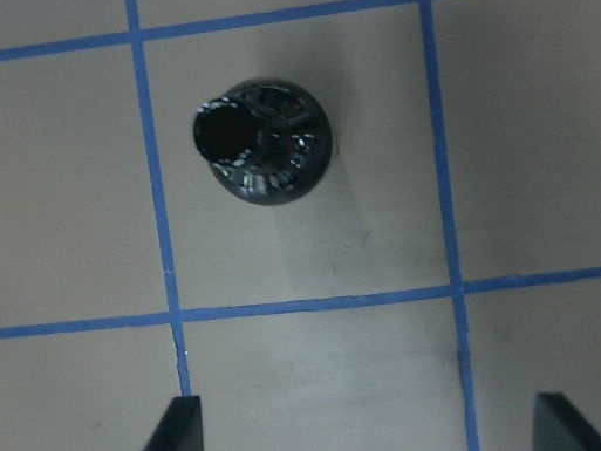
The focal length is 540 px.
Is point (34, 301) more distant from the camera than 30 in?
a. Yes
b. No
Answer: b.
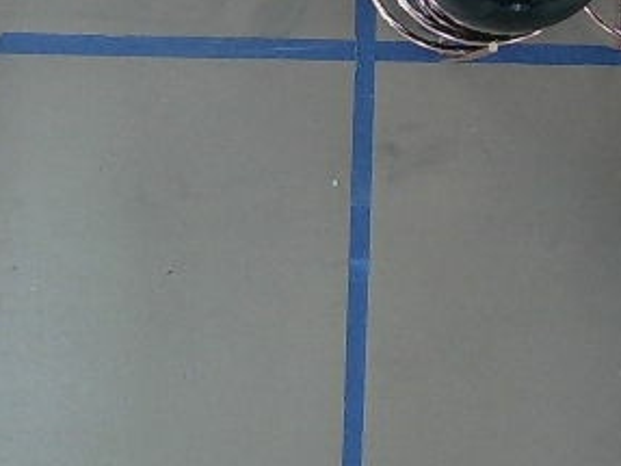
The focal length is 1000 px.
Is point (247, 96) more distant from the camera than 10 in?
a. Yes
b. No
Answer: a.
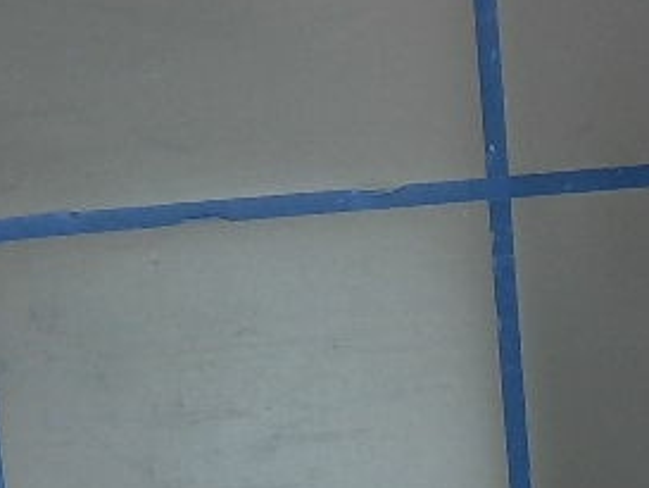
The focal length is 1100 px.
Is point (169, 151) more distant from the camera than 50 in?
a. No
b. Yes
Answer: a.
